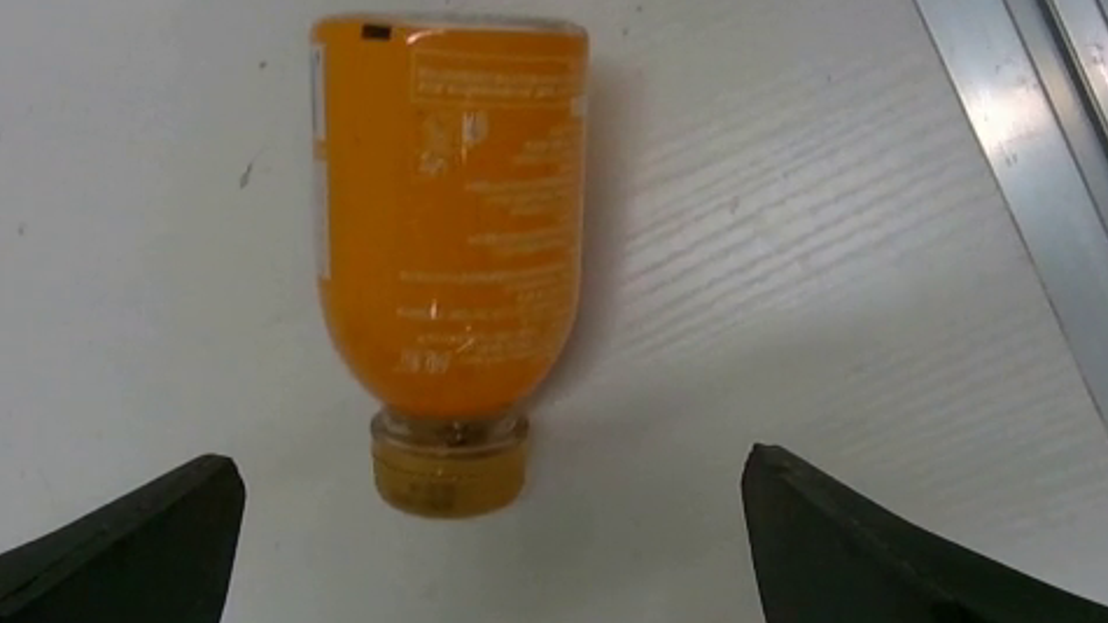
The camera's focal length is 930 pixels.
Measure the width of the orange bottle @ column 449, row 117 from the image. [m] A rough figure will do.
I'd estimate 0.06 m.
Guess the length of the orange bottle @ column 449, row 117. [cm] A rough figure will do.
It comes to about 11 cm.
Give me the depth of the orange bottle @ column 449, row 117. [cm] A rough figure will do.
It's roughly 19 cm from the lens.
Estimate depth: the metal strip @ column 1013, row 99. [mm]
Looks like 226 mm.
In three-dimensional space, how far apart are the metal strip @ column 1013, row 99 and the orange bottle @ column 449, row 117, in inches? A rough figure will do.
My estimate is 6 in.
